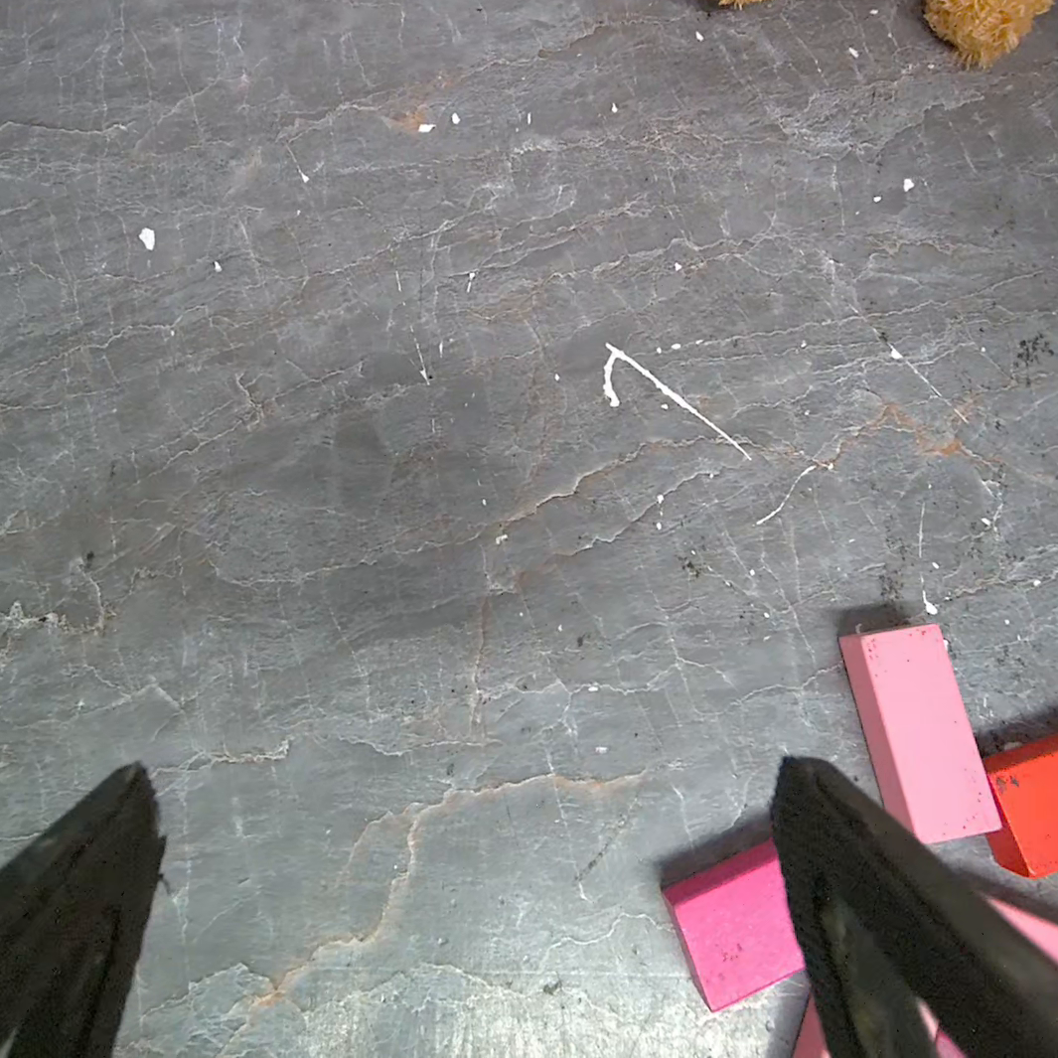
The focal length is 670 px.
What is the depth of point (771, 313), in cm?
27.0
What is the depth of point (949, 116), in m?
0.296
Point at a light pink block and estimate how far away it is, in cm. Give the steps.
Pixel: (935, 791)
Edge pixels: (870, 749), (967, 718)
Size in pixels = √((967 - 870)² + (749 - 718)²) = 102 px
Real size ≈ 3.2 cm
Distance = focal length · real size / size in pixels = 670 · 3.2 / 102 = 21.0 cm
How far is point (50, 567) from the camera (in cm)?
24.4
